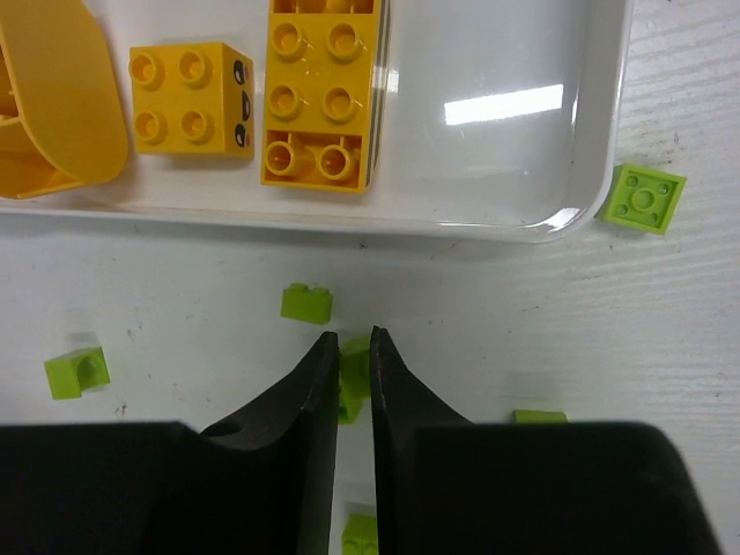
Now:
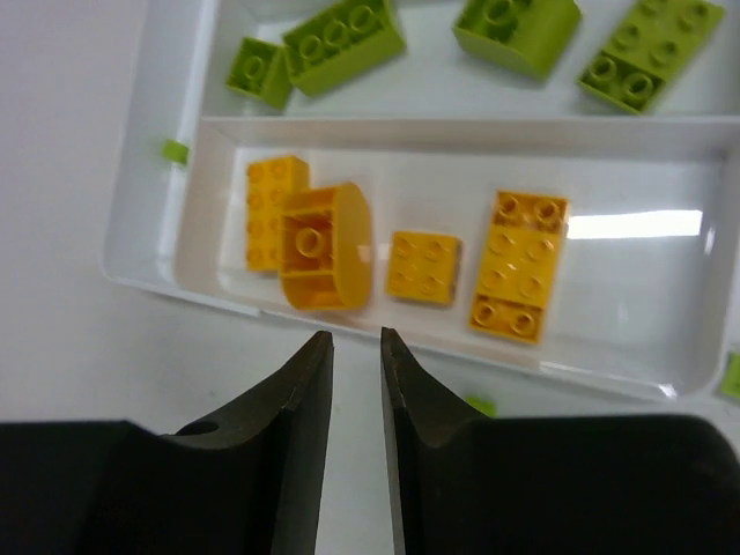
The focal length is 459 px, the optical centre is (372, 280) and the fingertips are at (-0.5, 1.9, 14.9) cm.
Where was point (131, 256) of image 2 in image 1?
out of view
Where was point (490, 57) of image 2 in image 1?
out of view
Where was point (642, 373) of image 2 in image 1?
[509, 211]
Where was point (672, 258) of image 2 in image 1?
[539, 39]
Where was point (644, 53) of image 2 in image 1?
out of view
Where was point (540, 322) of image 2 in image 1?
[361, 157]
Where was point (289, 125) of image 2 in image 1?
out of view
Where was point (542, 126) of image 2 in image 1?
out of view
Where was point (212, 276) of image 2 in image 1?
out of view
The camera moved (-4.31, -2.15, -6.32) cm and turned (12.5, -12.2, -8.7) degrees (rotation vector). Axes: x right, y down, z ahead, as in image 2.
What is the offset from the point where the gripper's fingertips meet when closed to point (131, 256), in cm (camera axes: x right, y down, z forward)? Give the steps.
Same point in image 1: out of view, so can't triangulate
Depth by eye ≈ 30.2 cm
Right of the camera = (x - centre x) * depth / focal length = (131 - 372) * 30.2 / 459 = -15.9 cm
Down from the camera = (y - centre y) * depth / focal length = (256 - 280) * 30.2 / 459 = -1.6 cm
Offset = (right, down, depth) - fingertips = (-15.9, -1.6, 30.2) - (-0.5, 1.9, 14.9) = (-15.4, -3.5, 15.3) cm
Between the fingers? no
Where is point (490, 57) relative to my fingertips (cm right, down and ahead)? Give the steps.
Same point in image 1: out of view, so can't triangulate
Depth by eye ≈ 22.0 cm
Right of the camera = (x - centre x) * depth / focal length = (490 - 372) * 22.0 / 459 = 5.7 cm
Down from the camera = (y - centre y) * depth / focal length = (57 - 280) * 22.0 / 459 = -10.7 cm
Offset = (right, down, depth) - fingertips = (5.7, -10.7, 22.0) - (-0.5, 1.9, 14.9) = (6.2, -12.6, 7.1) cm
Between the fingers? no
